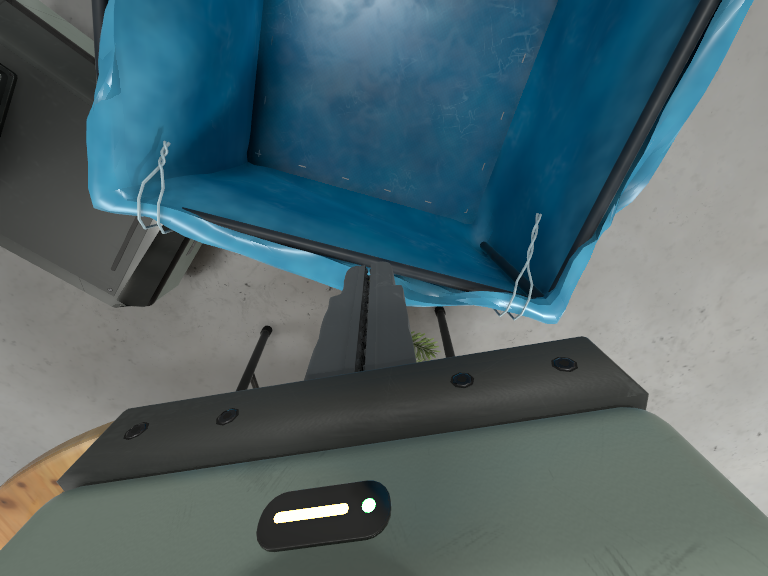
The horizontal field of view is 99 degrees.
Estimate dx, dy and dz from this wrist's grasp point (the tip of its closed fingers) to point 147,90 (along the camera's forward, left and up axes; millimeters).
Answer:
(81, 187, 159)

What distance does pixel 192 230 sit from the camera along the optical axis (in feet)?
0.95

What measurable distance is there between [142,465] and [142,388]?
1.51 m

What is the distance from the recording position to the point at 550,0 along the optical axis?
0.44 metres

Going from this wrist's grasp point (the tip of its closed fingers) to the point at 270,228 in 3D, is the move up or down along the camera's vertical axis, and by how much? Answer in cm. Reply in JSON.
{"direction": "up", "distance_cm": 5.7}

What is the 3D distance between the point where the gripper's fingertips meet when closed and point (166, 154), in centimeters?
23.5

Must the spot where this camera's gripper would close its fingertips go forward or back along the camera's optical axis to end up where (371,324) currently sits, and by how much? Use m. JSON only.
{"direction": "back", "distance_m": 0.067}

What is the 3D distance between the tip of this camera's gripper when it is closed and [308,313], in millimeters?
978

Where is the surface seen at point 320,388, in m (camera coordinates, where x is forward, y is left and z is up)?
(0.073, 0.014, -0.022)

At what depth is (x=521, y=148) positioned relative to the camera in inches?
18.99

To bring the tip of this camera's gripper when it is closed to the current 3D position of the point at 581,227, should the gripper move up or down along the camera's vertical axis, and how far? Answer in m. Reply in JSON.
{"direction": "up", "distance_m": 0.058}

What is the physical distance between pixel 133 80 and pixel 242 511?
336 millimetres

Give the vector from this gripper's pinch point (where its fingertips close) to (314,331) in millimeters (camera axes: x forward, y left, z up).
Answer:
(970, 239, -156)

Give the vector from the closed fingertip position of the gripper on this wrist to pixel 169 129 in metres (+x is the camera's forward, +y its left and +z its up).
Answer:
(0.114, 0.190, 0.143)

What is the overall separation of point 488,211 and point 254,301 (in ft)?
2.79

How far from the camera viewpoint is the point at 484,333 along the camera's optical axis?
1.17 m

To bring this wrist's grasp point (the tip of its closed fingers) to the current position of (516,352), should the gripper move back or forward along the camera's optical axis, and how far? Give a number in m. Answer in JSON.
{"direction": "back", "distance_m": 0.113}

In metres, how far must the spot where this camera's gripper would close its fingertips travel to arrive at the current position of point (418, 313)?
0.96

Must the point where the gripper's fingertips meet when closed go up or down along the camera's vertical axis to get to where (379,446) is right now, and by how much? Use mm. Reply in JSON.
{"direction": "down", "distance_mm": 30}

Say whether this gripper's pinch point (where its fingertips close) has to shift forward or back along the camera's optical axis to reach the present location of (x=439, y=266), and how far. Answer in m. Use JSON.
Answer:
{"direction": "forward", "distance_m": 0.211}
